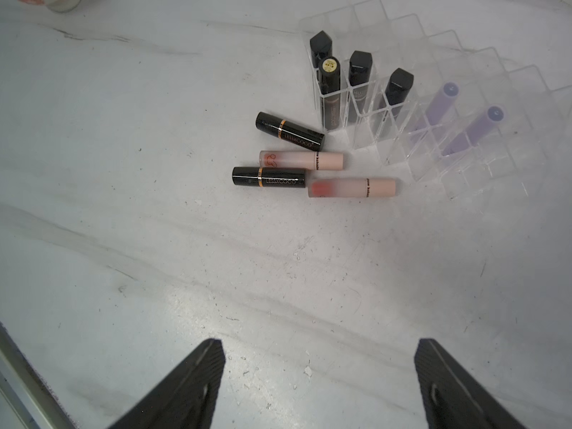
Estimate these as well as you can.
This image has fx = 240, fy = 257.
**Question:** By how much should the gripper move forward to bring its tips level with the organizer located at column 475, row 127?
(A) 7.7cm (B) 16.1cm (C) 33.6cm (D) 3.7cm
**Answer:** (B) 16.1cm

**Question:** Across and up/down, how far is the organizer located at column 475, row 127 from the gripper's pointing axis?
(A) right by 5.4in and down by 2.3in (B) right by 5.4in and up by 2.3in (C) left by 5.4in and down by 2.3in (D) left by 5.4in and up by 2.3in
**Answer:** (B) right by 5.4in and up by 2.3in

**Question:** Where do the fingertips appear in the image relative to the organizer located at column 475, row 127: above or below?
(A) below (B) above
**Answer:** (A) below

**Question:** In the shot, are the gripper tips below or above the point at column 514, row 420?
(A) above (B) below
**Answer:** (A) above

